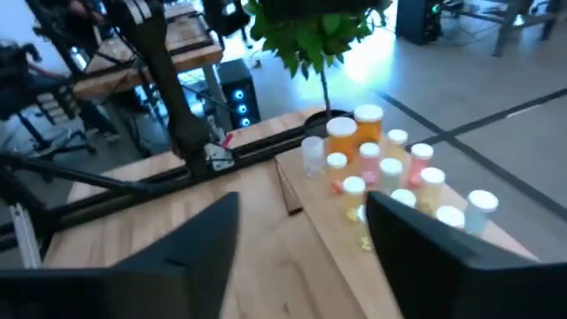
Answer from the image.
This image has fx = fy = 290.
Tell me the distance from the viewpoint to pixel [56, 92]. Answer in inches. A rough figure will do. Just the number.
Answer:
58
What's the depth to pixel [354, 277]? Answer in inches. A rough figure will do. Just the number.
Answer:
13
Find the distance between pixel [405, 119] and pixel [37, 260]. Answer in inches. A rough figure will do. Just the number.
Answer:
87
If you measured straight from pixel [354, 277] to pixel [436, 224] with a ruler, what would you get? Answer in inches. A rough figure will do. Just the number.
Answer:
11
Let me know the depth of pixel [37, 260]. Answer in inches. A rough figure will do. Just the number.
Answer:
23
